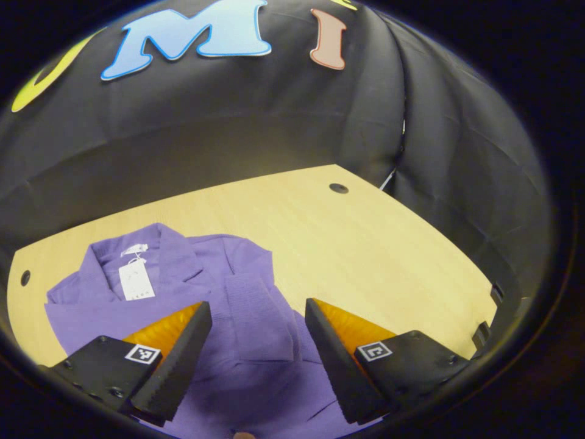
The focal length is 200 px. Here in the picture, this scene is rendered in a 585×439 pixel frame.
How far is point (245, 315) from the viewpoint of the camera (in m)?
0.199

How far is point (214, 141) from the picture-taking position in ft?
1.265

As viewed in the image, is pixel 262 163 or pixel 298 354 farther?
pixel 262 163

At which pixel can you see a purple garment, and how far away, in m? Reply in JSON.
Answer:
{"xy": [240, 286], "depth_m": 0.234}

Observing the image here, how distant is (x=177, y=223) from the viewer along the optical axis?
1.115 feet

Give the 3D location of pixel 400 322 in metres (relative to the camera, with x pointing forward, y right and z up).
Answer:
(0.241, 0.189, -0.186)

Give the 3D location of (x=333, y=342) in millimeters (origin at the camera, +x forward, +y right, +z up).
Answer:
(84, 26, -74)

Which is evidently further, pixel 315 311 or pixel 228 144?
pixel 228 144

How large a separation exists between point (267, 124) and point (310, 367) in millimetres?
541

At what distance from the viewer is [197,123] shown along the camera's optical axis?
0.329 metres

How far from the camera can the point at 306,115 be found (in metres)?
0.474

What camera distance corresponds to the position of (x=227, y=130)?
0.387 meters

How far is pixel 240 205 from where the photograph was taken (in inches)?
16.38

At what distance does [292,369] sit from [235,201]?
1.250 feet

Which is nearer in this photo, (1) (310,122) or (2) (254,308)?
(2) (254,308)

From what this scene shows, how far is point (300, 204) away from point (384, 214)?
231 mm

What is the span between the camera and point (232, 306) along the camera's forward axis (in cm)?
20.8

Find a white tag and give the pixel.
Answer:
(135, 281)

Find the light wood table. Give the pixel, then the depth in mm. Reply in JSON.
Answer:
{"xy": [386, 256], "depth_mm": 359}

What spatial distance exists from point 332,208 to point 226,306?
0.336m
